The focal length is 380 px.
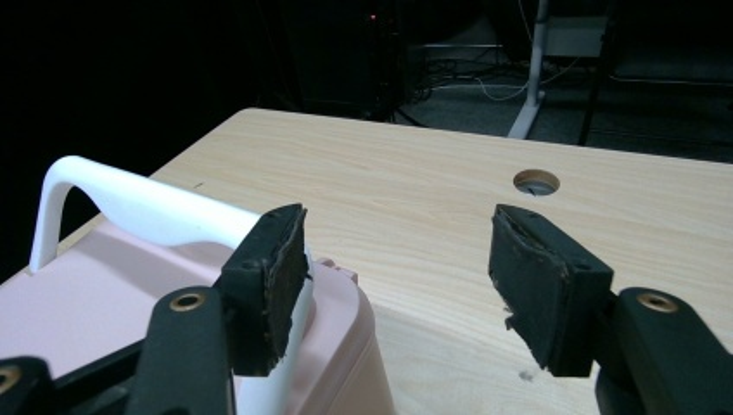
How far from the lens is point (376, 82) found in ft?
5.490

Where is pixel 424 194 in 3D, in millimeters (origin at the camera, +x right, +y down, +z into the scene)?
(70, -15, 450)

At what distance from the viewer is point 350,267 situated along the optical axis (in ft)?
1.270

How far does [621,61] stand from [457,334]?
1085 millimetres

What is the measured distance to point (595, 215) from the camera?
38.0 centimetres

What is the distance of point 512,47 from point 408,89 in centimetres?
58.4

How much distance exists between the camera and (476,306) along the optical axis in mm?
328

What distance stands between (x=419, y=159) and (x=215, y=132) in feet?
1.260

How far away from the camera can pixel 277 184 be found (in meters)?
0.516

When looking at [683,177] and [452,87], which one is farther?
[452,87]

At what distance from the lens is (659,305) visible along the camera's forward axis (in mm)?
64

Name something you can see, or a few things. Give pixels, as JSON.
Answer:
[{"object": "handle", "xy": [130, 203]}]

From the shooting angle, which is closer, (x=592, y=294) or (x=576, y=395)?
(x=592, y=294)

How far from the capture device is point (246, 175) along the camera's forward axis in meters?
0.544

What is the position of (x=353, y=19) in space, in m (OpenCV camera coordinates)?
(-0.050, -0.756, 1.512)

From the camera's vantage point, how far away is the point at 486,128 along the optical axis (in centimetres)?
162.7

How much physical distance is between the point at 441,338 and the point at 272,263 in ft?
0.885

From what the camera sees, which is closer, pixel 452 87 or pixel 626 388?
pixel 626 388
